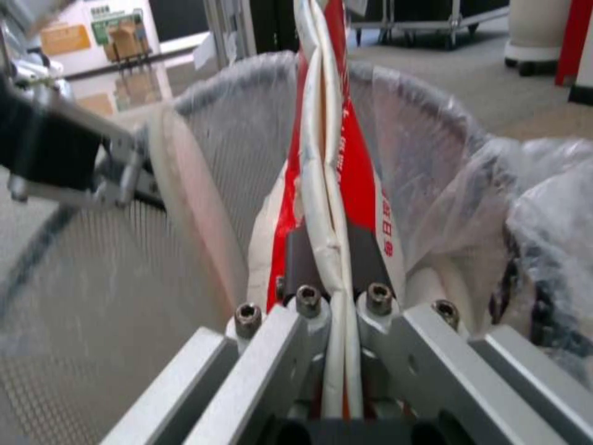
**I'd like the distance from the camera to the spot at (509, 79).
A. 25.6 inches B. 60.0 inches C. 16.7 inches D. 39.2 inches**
B

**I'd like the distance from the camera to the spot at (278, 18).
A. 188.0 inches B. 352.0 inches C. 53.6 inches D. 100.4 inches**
C

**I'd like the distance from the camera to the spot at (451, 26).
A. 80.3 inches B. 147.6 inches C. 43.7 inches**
A

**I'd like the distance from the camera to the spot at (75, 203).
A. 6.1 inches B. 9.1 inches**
A

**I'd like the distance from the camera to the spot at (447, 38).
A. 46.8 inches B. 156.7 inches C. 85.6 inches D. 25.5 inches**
C

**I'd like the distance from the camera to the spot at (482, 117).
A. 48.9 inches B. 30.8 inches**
A

